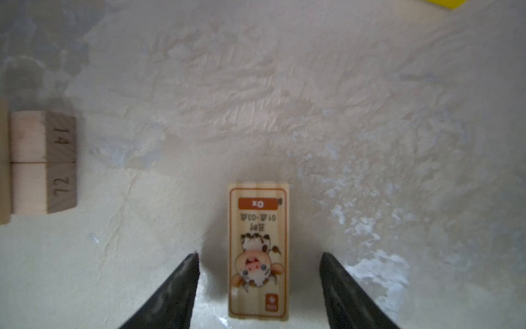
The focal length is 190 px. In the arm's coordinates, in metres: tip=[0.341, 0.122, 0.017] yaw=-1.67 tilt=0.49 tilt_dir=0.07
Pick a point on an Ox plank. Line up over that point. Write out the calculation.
Ox plank: at (258, 217)
Where the gripper would land: (257, 267)
Offset right in the picture: about 0.001 m
Offset up in the picture: about 0.026 m
Picture right, in the arm's axes = (cos(yaw), sin(yaw)) = (cos(-1.67), sin(-1.67)) = (-0.099, -0.995)
Picture up, in the arm's axes = (-sin(yaw), cos(yaw)) = (0.995, -0.099)
Move = offset right * picture right + offset up * picture up = 0.001 * (-0.099, -0.995) + 0.026 * (0.995, -0.099) = (0.026, -0.004) m
New position = tip + move = (0.341, 0.122) + (0.026, -0.004) = (0.367, 0.118) m
Length of the move = sqrt(0.026^2 + (-0.004)^2) = 0.026 m
Already lined up (within 0.02 m)? 0.026 >= 0.02, so no
